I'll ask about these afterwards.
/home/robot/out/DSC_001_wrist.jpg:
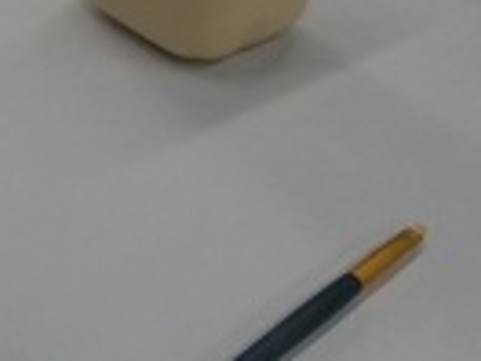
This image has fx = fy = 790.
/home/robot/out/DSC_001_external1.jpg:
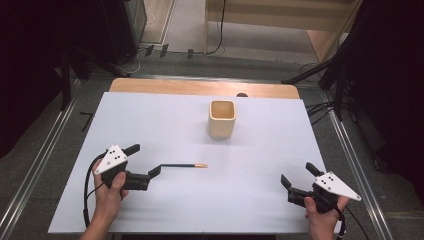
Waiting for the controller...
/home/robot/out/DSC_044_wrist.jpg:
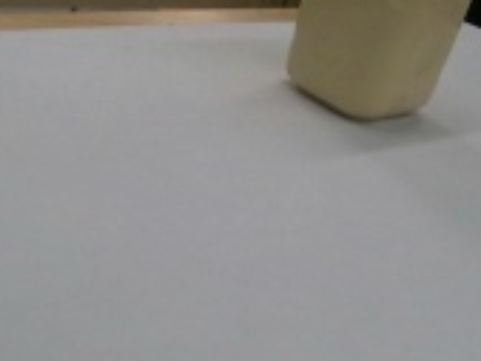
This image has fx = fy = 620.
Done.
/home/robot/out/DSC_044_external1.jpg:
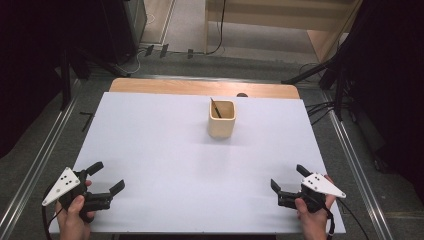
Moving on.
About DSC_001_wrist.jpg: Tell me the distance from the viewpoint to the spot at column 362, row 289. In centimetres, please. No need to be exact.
24 cm

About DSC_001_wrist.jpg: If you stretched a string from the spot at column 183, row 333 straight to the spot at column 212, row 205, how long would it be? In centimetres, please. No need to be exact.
6 cm

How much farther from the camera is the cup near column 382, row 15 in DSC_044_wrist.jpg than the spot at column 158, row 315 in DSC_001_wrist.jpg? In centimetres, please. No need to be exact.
15 cm

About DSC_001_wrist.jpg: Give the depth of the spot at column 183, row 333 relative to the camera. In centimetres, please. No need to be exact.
22 cm

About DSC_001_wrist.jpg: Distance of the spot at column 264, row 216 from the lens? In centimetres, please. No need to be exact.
27 cm

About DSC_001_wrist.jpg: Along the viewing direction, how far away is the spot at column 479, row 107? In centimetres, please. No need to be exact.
35 cm

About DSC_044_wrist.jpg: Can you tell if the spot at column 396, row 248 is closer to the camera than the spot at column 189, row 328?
no

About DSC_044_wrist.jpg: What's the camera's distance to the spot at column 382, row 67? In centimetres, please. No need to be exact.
39 cm

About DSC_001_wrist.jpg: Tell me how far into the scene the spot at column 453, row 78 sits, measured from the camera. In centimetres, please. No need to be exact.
37 cm

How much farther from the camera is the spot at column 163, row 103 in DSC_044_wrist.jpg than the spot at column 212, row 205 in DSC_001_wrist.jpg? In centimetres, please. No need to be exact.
11 cm

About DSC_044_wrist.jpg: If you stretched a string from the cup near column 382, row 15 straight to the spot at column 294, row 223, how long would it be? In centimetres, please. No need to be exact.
15 cm

